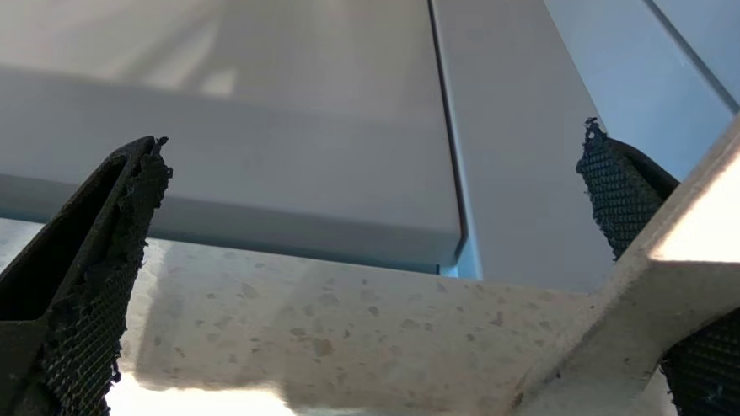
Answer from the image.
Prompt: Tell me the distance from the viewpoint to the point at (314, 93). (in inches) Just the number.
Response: 9.4

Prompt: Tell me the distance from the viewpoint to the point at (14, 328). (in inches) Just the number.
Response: 2.7

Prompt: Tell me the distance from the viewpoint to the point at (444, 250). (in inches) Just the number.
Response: 7.8

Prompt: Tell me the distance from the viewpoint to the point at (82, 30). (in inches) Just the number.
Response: 9.4

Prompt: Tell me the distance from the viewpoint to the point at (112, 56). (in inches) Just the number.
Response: 9.1

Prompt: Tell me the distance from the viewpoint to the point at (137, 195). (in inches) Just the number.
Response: 4.0

